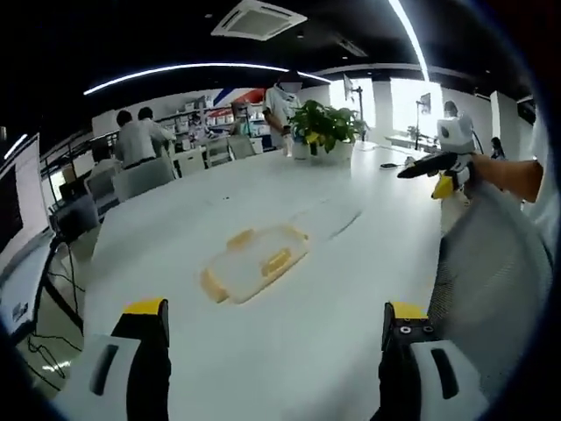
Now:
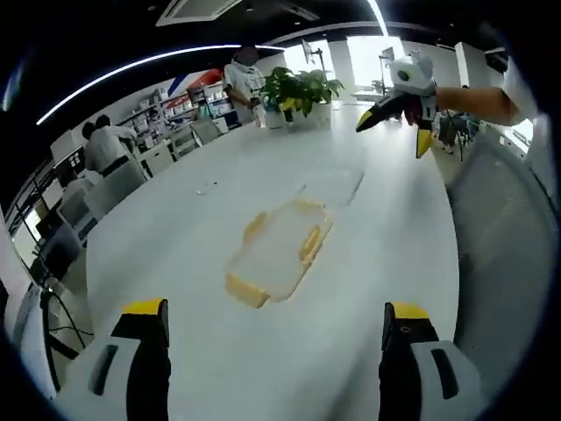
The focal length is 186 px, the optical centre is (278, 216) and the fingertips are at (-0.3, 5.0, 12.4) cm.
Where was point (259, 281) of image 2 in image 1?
[226, 282]
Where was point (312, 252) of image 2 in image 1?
[276, 271]
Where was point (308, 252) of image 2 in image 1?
[272, 270]
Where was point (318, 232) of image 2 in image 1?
[287, 256]
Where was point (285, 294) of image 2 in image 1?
[242, 298]
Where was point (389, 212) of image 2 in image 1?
[367, 254]
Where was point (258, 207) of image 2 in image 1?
[249, 224]
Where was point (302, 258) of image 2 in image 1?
[265, 274]
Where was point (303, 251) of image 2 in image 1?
[267, 268]
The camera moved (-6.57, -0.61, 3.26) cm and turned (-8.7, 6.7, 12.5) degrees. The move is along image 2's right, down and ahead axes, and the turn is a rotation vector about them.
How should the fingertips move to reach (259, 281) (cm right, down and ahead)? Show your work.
In image 1: (226, 282)
Lens distortion: small
With the camera's turn undone = (226, 282) rotated by (8.7, -6.7, -12.5) degrees = (217, 265)
Parallax in x = 217 - 259 = -42 px
Pixels from centre = 217 - 278 = -61 px
Depth = (focal length * move right - pixels from centre * move ahead) / parallax = (186 * (-6.57) - (-61) * 3.26) / (-42) = (-1222.02 - (-198.86)) / (-42) = -1023.16 / (-42) = 24.4 cm
Right of the camera: about -2.6 cm
Down from the camera: about 8.8 cm
Offset = (right, down, depth) - fingertips = (-2.6, 8.8, 24.4) - (-0.3, 5.0, 12.4) = (-2.3, 3.8, 12.0) cm
Is that point where the fingertips would close? no
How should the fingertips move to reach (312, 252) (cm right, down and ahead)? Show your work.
In image 1: (276, 271)
Lens distortion: small
With the camera's turn undone = (276, 271) rotated by (8.7, -6.7, -12.5) degrees = (263, 243)
Parallax in x = 263 - 312 = -49 px
Pixels from centre = 263 - 278 = -15 px
Depth = (focal length * move right - pixels from centre * move ahead) / parallax = (186 * (-6.57) - (-15) * 3.26) / (-49) = (-1222.02 - (-48.9)) / (-49) = -1173.12 / (-49) = 23.9 cm
Right of the camera = (x - centre x) * depth / focal length = (312 - 278) * 23.9 / 186 = 4.4 cm
Down from the camera = (y - centre y) * depth / focal length = (252 - 216) * 23.9 / 186 = 4.6 cm
Offset = (right, down, depth) - fingertips = (4.4, 4.6, 23.9) - (-0.3, 5.0, 12.4) = (4.7, -0.4, 11.5) cm
Is that point where the fingertips would close? no
